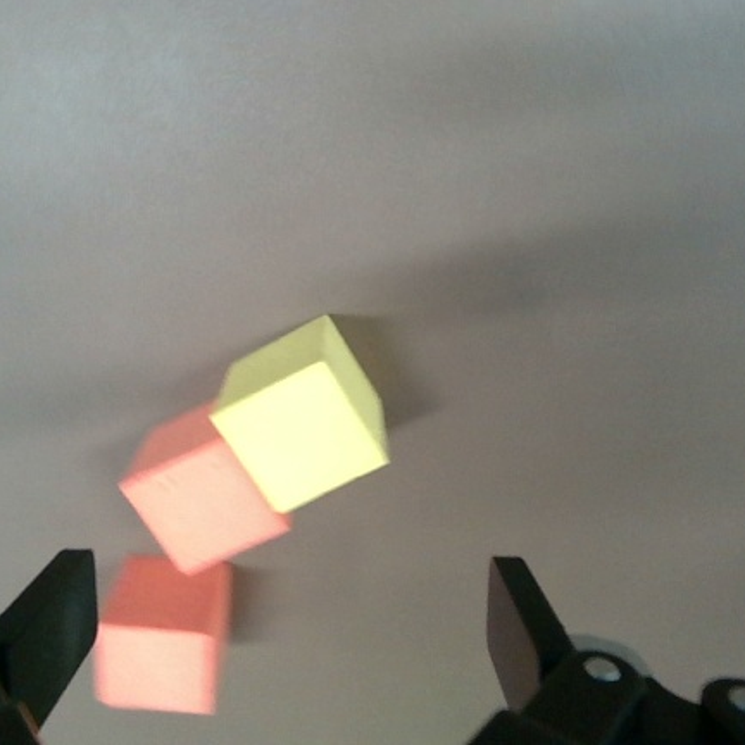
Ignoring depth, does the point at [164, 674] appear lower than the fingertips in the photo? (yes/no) Yes
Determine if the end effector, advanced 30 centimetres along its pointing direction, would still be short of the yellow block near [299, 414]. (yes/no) No
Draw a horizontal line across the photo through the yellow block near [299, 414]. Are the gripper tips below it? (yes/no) Yes
